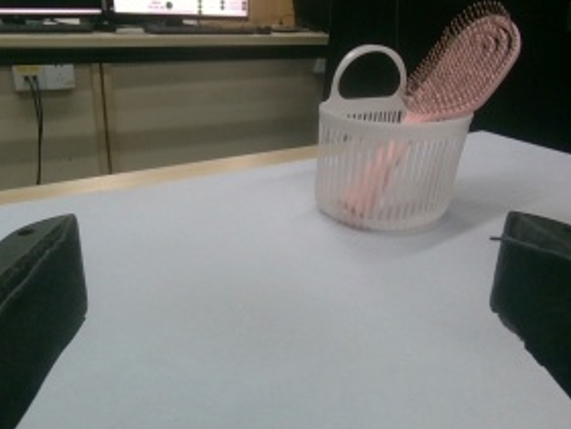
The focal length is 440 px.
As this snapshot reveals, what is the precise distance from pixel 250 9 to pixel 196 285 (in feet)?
6.784

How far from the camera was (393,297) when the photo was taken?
0.293 m

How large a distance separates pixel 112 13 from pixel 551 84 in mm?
1453

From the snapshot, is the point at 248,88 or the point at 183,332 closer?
the point at 183,332

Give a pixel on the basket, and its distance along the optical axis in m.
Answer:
[393, 173], 0.349 m

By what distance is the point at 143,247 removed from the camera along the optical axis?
0.323m

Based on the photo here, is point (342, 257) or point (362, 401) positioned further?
point (342, 257)

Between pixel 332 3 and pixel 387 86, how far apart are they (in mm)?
332

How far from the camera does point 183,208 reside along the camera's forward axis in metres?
0.386

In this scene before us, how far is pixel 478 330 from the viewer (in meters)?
0.272

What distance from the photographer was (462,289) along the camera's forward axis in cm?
30.9

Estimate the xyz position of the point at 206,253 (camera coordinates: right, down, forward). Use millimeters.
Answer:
(-59, 28, 323)

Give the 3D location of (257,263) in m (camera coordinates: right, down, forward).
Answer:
(-0.021, 0.035, 0.317)

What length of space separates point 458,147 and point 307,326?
20.7 centimetres

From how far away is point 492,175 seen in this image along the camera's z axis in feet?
1.719

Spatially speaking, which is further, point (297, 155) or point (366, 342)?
point (297, 155)

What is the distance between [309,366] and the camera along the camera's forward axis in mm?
232

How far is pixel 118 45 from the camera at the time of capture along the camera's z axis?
1323 mm
